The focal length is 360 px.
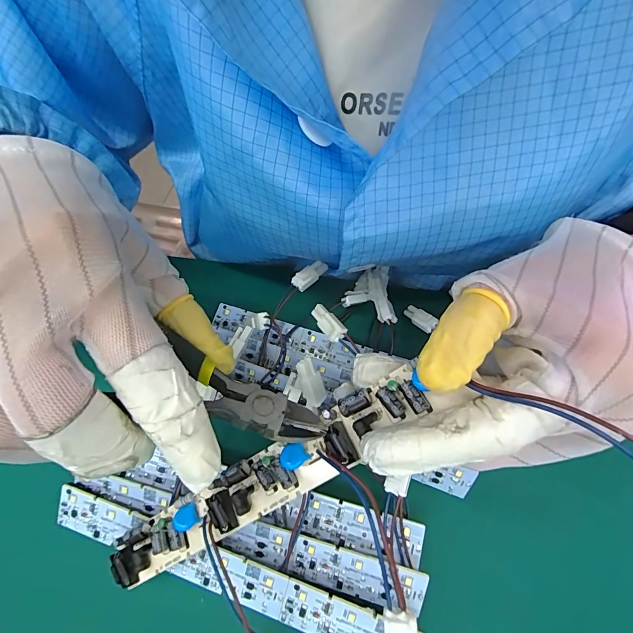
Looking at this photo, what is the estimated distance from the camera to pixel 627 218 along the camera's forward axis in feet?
0.627

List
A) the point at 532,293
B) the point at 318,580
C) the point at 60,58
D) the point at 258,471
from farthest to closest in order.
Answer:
the point at 60,58
the point at 318,580
the point at 258,471
the point at 532,293

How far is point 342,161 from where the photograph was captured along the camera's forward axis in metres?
0.175

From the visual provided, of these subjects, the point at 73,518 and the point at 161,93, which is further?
the point at 161,93

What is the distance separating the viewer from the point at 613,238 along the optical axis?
6.08 inches

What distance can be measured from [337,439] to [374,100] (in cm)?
15.0

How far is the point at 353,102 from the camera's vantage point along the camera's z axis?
16.9 centimetres

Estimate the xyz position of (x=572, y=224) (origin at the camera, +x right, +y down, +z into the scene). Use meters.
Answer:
(0.114, -0.041, 0.161)

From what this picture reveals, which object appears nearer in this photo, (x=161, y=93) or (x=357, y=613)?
(x=357, y=613)

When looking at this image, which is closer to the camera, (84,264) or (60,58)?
(84,264)

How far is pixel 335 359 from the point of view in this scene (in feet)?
0.777

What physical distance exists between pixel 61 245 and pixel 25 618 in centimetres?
52.7

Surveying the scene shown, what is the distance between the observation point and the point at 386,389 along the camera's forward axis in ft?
0.458

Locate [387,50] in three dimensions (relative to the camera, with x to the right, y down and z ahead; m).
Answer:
(0.031, -0.114, 0.154)

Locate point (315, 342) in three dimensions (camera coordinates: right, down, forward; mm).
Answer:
(-1, 18, 242)

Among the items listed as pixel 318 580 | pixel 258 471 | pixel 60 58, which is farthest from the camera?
pixel 60 58

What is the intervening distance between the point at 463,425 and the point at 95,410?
4.33 inches

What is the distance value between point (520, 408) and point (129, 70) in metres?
0.271

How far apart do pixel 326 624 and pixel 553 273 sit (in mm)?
183

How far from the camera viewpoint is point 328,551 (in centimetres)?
17.6

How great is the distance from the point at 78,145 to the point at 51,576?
50.3 cm

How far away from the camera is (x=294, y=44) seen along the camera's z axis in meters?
0.149

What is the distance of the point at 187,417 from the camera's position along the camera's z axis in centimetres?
11.5
